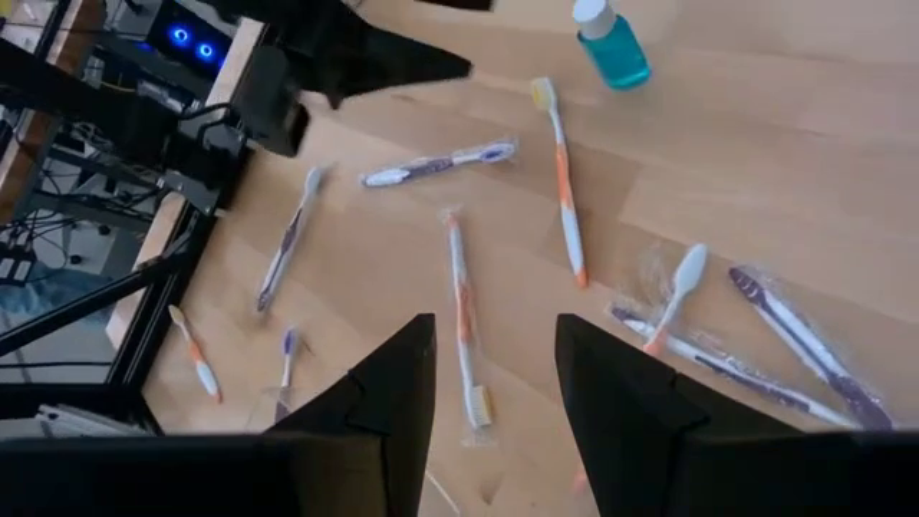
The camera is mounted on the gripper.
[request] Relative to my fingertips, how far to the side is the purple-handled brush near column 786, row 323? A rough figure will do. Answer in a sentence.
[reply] Lining my fingers up with the purple-handled brush near column 786, row 323 takes a sideways move of 18 centimeters to the right.
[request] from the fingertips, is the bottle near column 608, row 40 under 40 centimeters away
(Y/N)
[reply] Y.
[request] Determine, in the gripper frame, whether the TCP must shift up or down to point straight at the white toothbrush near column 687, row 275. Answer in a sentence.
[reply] In the gripper's frame, pointing straight at the white toothbrush near column 687, row 275 requires the gripper to move down.
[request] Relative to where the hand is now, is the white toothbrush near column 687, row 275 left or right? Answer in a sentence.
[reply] In this image, the white toothbrush near column 687, row 275 sits on the gripper's right.
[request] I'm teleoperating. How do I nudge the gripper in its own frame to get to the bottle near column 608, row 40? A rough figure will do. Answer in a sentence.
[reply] Using the gripper's own axes, the move from the fingertips to the bottle near column 608, row 40 is 9 centimeters to the right, 8 centimeters up and 24 centimeters forward.
